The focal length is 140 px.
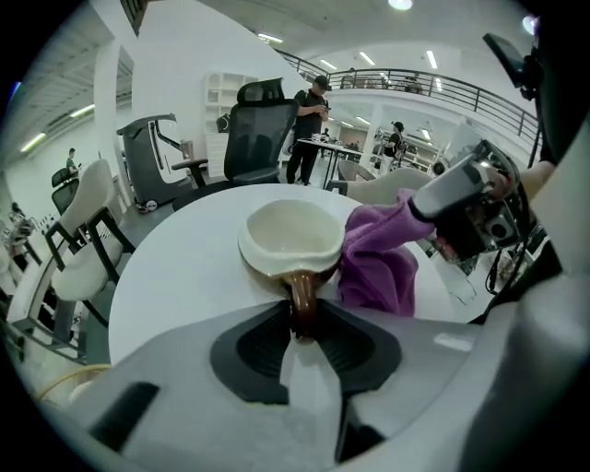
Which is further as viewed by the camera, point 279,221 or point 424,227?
point 279,221

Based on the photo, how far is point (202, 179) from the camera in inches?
31.35

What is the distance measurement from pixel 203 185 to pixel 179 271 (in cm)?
94.0

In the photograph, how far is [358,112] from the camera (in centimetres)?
370.8

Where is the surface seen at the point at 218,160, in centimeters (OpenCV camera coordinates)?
(-142.1, -126.3, 204.7)

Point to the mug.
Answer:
(289, 242)

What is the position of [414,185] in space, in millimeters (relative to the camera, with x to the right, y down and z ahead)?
(519, -221, 519)

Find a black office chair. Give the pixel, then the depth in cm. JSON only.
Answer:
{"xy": [262, 128], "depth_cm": 73.0}

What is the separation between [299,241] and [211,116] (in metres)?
3.07

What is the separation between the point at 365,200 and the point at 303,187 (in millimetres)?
406

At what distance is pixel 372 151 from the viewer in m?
3.76

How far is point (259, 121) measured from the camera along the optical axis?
0.72 metres

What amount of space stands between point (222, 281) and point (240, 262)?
34mm

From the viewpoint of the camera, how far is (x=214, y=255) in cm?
16.9

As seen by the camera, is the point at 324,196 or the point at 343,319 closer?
the point at 343,319

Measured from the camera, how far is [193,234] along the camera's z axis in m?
0.19

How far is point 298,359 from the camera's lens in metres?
0.09

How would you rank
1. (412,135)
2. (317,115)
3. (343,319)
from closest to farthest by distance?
(343,319) < (317,115) < (412,135)

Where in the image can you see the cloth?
(378, 262)

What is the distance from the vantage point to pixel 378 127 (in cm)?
328.5

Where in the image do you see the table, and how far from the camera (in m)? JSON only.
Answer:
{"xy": [183, 268], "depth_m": 0.143}
